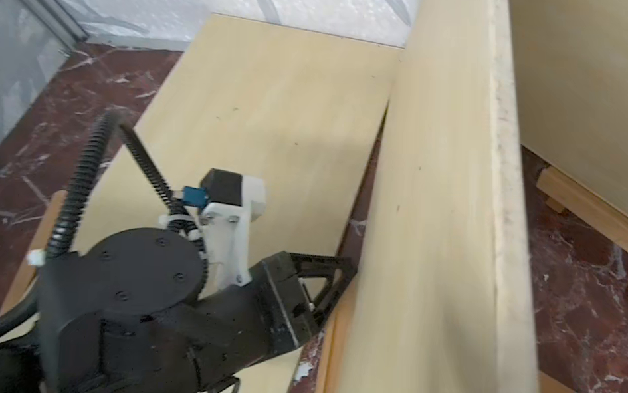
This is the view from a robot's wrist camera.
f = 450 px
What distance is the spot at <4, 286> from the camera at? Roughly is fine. Roughly 63 cm from the viewpoint.
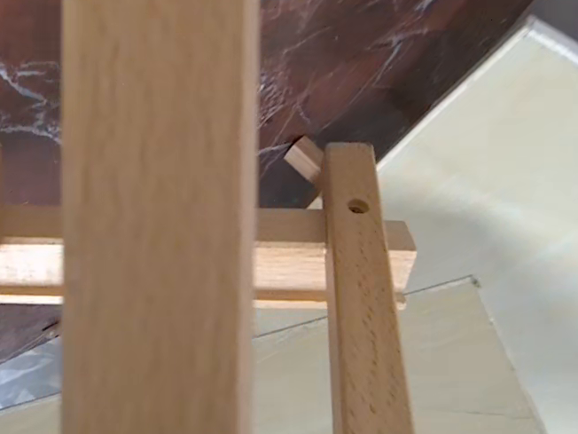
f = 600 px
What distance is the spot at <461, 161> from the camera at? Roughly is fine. Roughly 37 cm from the viewpoint.
